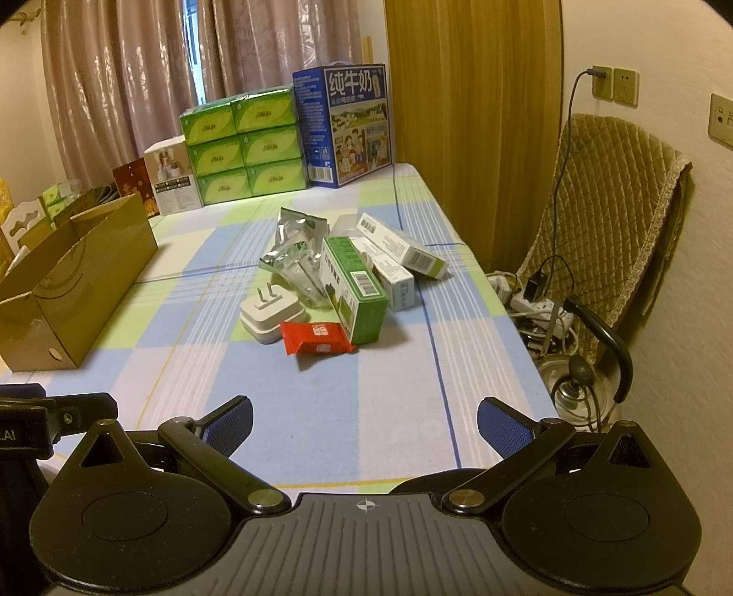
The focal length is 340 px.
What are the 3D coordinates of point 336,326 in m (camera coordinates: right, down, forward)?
(-0.027, 0.010, 0.350)

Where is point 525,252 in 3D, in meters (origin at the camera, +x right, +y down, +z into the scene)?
(0.533, -0.211, 1.026)

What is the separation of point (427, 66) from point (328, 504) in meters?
0.91

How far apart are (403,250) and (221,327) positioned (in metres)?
0.23

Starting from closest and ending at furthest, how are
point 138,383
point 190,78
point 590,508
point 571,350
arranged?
point 590,508 → point 138,383 → point 571,350 → point 190,78

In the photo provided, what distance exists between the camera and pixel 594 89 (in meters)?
0.56

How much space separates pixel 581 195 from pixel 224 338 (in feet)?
2.68

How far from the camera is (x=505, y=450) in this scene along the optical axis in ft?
0.34

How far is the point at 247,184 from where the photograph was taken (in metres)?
0.71

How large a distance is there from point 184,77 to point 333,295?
1615 millimetres

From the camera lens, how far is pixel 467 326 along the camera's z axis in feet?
1.15

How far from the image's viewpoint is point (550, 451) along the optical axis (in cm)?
7.0

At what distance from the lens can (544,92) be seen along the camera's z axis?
698mm

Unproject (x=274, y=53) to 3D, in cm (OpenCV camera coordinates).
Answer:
(-41.2, -121.4, 120.1)

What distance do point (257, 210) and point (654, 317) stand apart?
903mm

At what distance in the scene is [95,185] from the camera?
1.47 metres

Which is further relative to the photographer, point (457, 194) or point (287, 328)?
point (457, 194)

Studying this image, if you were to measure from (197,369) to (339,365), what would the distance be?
0.16 metres

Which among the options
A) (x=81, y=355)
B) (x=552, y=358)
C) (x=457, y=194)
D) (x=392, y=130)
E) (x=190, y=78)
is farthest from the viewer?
(x=190, y=78)

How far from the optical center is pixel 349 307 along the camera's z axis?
323 mm

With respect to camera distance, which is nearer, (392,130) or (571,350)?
(571,350)

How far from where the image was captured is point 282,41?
1167 millimetres

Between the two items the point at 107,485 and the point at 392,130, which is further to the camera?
the point at 392,130
